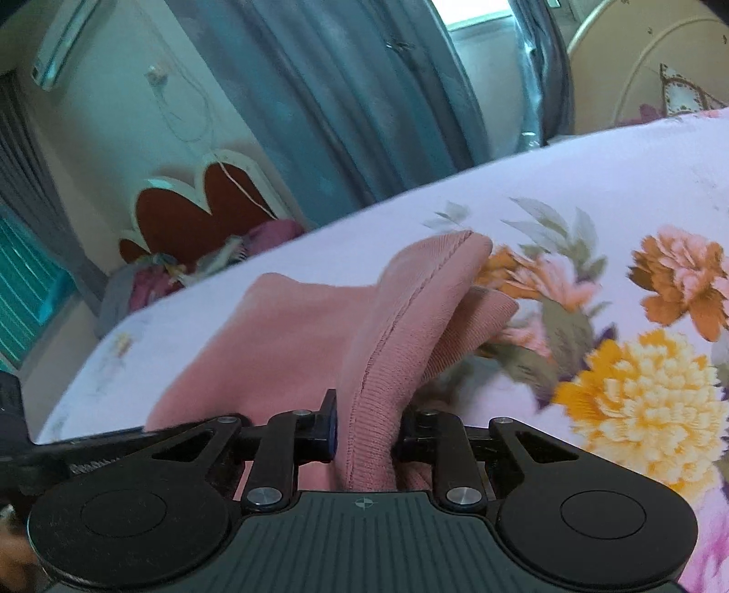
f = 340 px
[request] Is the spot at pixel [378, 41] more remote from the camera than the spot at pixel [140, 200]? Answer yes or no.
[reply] no
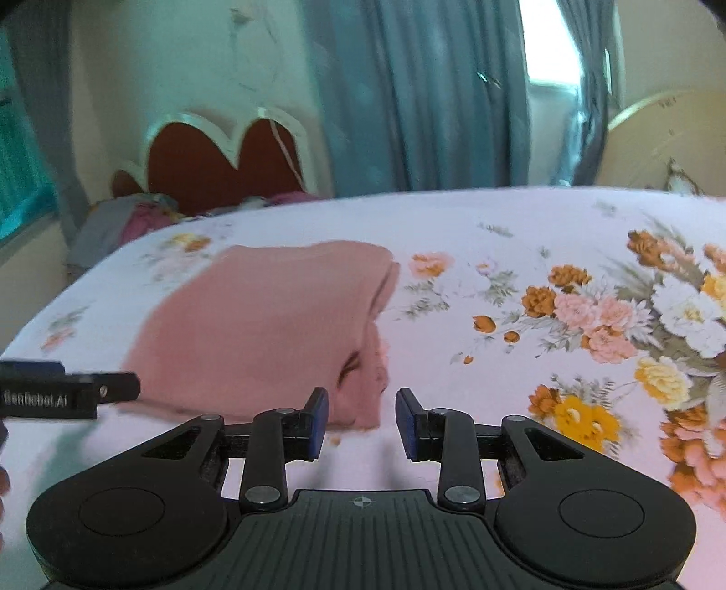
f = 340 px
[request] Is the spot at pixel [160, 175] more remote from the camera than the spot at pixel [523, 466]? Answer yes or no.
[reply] yes
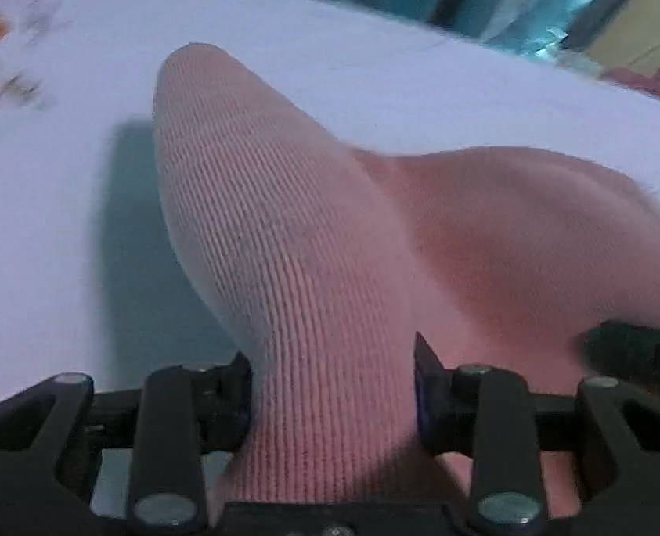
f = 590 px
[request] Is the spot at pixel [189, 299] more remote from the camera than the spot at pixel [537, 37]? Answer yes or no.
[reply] no
